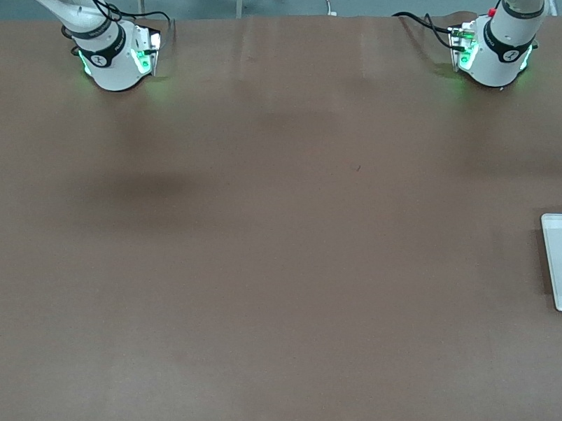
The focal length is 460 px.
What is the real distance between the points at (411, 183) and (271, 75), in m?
0.51
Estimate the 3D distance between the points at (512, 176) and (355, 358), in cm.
62.5
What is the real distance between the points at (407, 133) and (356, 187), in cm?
21.5
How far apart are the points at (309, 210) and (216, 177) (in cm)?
26.5
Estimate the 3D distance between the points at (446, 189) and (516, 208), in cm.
17.7
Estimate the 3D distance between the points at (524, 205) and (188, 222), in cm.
85.6
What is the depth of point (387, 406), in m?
1.00
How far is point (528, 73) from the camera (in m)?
1.29
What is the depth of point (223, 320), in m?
1.07
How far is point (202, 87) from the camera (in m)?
1.30
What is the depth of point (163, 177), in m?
1.21
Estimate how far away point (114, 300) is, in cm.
109.7
